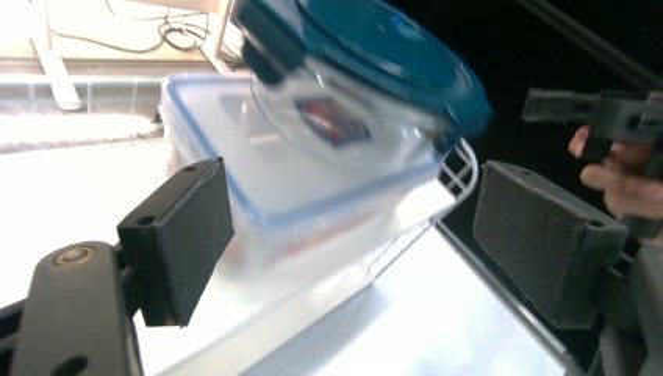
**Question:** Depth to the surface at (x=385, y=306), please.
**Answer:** 494 millimeters.

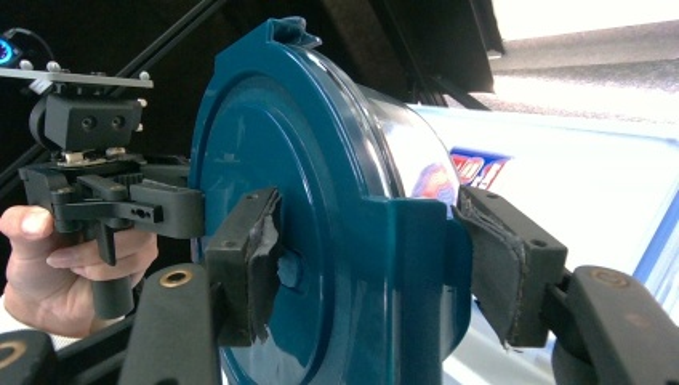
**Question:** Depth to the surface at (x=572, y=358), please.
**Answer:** 62 millimeters.

